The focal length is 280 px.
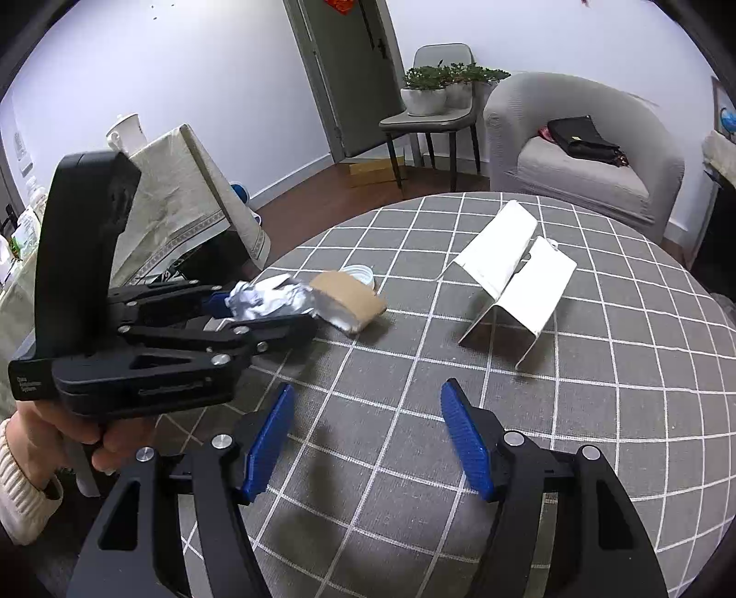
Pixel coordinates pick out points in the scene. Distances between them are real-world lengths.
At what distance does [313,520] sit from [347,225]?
0.830 feet

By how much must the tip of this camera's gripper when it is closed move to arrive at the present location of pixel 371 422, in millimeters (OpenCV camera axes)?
(1, 21, 8)

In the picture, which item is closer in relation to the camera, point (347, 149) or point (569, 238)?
point (569, 238)

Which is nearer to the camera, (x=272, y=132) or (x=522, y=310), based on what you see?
(x=522, y=310)

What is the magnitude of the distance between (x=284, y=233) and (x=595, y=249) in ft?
4.895

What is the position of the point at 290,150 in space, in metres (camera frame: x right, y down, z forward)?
(-0.598, -1.233, 1.869)

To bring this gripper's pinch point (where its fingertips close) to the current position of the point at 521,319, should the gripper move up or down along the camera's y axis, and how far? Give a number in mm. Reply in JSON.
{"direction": "up", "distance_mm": 32}

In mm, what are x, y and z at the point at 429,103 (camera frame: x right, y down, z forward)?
(287, -955, 1024)

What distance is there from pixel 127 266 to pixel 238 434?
0.644 metres

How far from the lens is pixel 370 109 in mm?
2115

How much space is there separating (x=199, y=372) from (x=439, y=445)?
0.356ft

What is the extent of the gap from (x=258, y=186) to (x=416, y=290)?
6.708ft

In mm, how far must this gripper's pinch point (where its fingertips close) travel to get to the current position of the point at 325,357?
51

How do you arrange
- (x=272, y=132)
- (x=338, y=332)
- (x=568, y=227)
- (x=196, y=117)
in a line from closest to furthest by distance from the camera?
(x=338, y=332)
(x=568, y=227)
(x=196, y=117)
(x=272, y=132)

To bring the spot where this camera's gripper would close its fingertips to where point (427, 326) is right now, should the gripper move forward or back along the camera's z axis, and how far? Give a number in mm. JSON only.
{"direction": "forward", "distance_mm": 42}

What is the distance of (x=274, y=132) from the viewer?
1708mm

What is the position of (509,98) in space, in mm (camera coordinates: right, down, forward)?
(467, -697, 646)

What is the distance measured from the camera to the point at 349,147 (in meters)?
2.189

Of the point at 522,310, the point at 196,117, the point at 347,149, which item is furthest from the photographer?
the point at 347,149

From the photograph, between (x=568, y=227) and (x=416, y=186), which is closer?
(x=568, y=227)

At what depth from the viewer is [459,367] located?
14.7 cm

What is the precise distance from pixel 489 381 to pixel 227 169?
2.036m

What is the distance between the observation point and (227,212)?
0.582 metres

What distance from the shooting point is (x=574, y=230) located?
0.200 m

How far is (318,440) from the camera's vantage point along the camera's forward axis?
0.136 meters

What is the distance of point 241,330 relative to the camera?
12.2 centimetres

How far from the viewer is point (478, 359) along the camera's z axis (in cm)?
14.7
